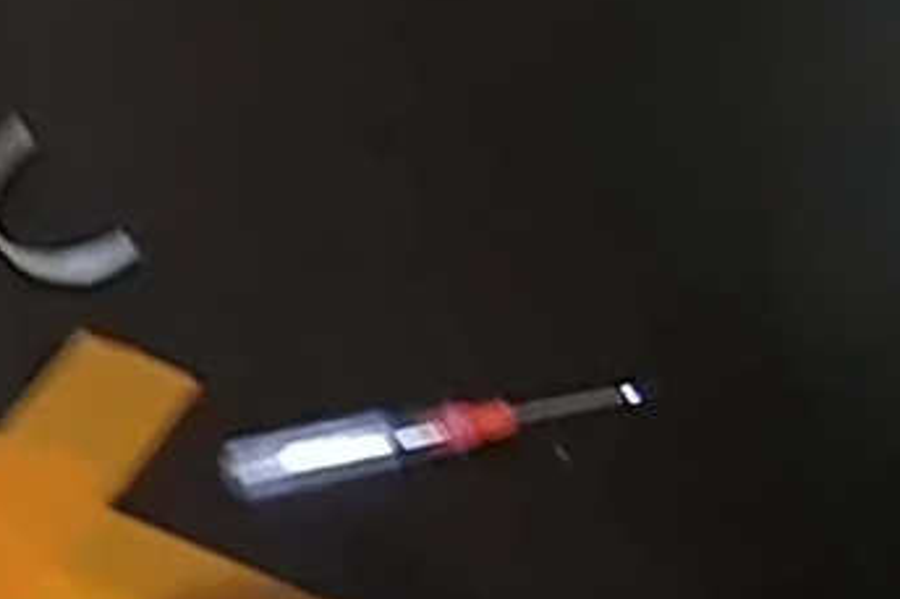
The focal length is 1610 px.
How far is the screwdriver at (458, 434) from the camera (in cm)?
45.5
